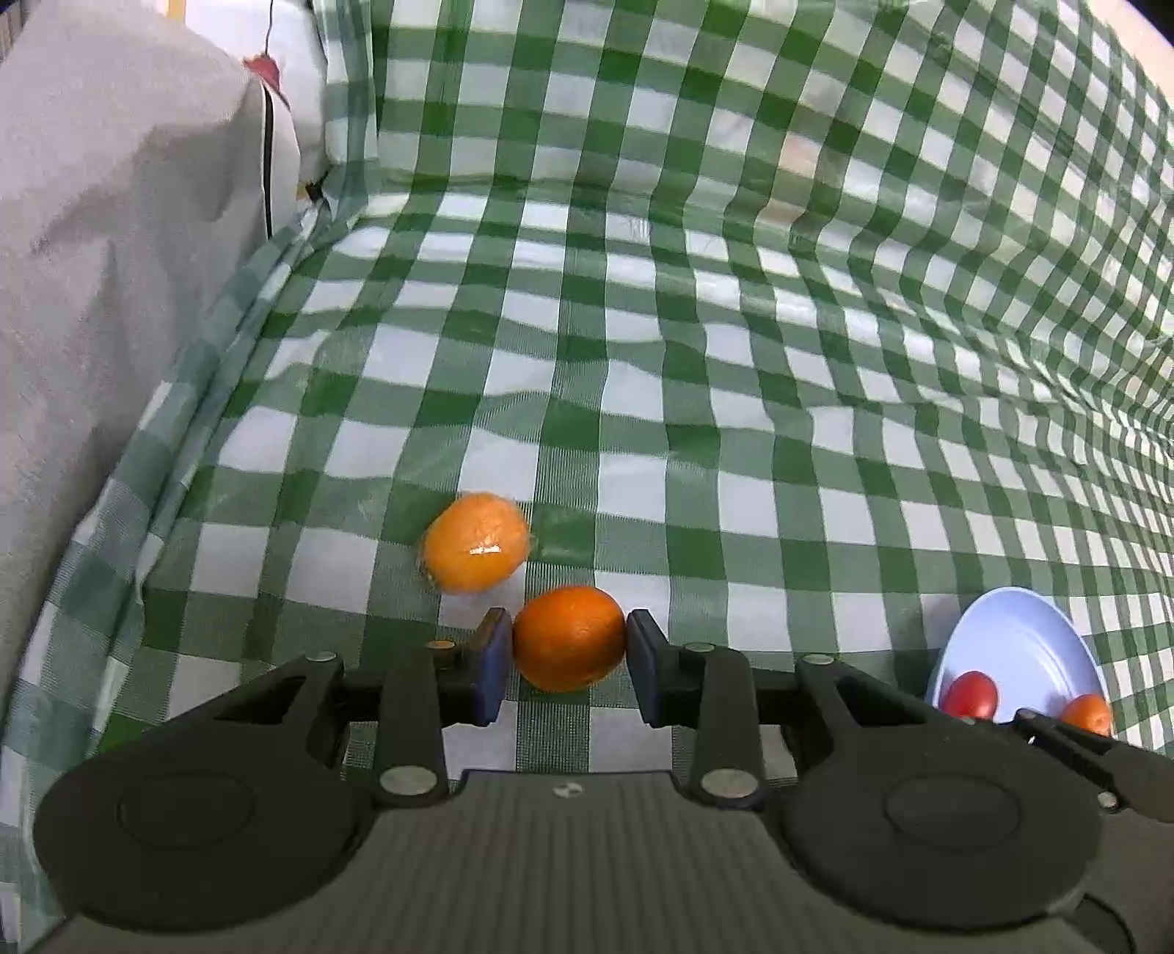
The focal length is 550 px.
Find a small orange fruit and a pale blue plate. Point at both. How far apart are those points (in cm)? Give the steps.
Small orange fruit: at (569, 634), depth ≈ 14.6 cm
Pale blue plate: at (1012, 634), depth ≈ 23.8 cm
Offset across the image ≈ 26.8 cm
Depth offset = 23.8 - 14.6 = 9.2 cm
Straight-line distance = √(offset across the image² + depth offset²) = √(26.8² + 9.2²) = 28.3 cm
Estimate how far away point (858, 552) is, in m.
0.26
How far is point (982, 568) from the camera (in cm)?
26.9
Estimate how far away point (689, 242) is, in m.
0.38
